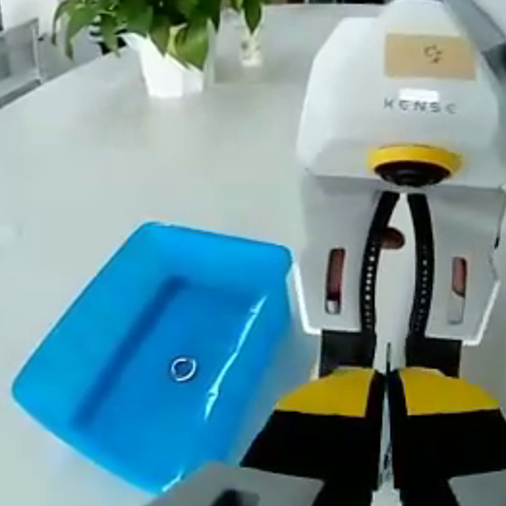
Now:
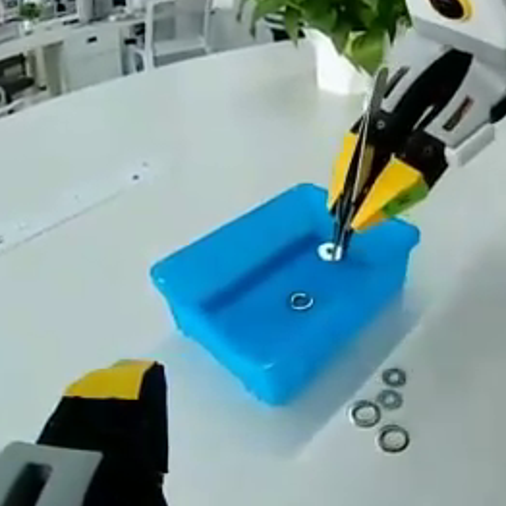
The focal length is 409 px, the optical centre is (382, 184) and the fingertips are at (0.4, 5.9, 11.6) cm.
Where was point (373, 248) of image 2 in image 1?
[244, 278]
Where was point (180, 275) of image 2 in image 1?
[44, 383]
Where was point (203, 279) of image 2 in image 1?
[71, 377]
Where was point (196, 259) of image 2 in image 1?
[55, 357]
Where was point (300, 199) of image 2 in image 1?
[146, 244]
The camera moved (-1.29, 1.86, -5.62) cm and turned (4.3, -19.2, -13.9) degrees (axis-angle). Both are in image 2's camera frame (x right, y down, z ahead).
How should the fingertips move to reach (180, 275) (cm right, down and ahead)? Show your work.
In image 1: (44, 383)
Lens distortion: too large to triangulate
Estimated depth ≈ 26.0 cm
Right of the camera ≈ -14.3 cm
Down from the camera ≈ 6.5 cm
Offset = (right, down, depth) - fingertips = (-14.3, 6.5, 26.0) - (0.4, 5.9, 11.6) = (-14.7, 0.6, 14.4) cm
Between the fingers? no
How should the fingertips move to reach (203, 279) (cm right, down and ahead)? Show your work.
In image 1: (71, 377)
Lens distortion: too large to triangulate
Estimated depth ≈ 27.9 cm
Right of the camera ≈ -13.3 cm
Down from the camera ≈ 7.1 cm
Offset = (right, down, depth) - fingertips = (-13.3, 7.1, 27.9) - (0.4, 5.9, 11.6) = (-13.7, 1.2, 16.3) cm
Between the fingers? no
